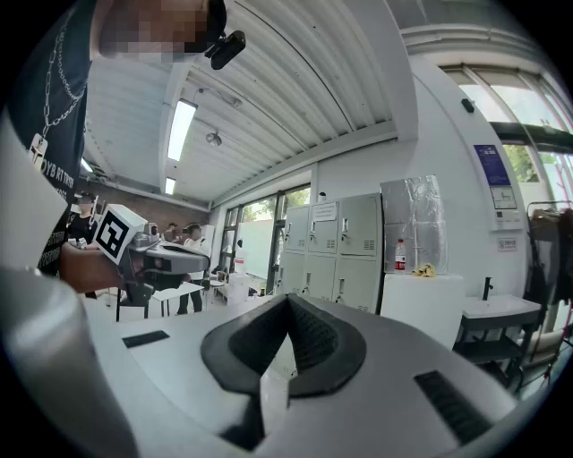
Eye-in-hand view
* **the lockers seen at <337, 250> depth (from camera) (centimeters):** 99
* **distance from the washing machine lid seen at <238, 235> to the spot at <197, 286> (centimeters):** Not found
